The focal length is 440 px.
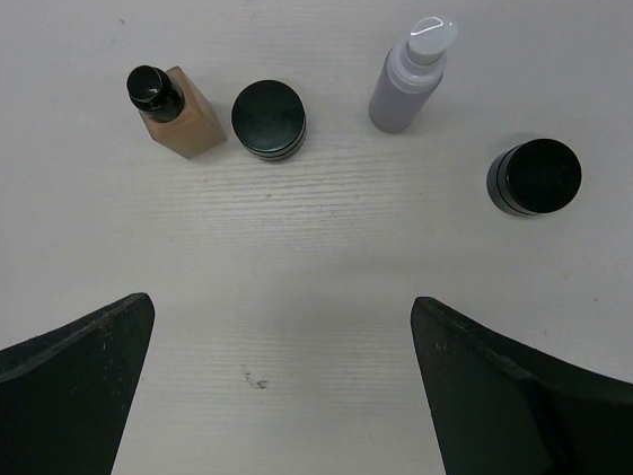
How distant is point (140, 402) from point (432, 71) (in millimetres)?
277

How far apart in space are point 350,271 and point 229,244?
8.4 centimetres

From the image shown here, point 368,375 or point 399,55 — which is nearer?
point 399,55

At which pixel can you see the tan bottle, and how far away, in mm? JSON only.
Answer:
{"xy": [184, 117], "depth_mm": 234}

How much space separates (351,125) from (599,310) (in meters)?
0.206

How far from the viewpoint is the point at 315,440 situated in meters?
0.298

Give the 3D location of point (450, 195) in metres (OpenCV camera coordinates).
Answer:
(0.089, -0.028, 0.298)

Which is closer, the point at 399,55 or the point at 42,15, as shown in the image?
the point at 399,55

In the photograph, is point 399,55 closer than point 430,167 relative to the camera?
Yes

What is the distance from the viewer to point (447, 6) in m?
0.299

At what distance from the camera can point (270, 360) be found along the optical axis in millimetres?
299

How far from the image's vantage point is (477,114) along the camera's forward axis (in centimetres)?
29.8

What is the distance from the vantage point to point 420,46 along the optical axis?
19.4cm

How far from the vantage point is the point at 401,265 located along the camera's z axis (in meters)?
0.298

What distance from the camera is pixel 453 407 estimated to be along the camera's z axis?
110mm

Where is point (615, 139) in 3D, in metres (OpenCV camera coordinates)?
(0.196, -0.064, 0.297)

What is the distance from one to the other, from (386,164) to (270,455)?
0.705 feet

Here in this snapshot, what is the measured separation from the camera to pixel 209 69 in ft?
0.982
